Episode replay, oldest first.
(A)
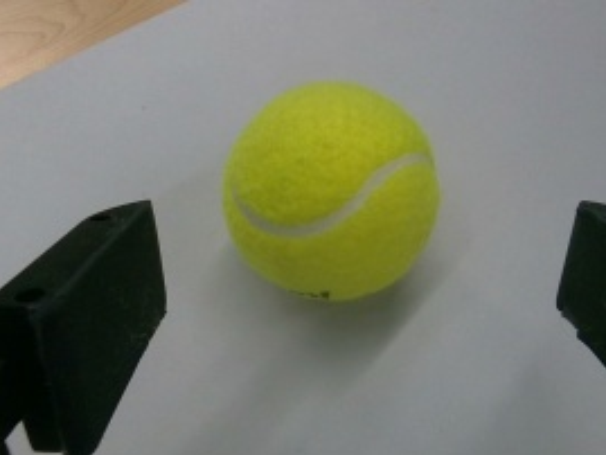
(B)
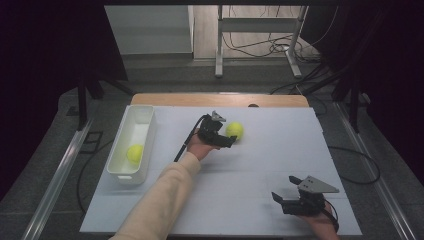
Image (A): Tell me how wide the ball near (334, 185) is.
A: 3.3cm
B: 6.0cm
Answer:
B: 6.0cm
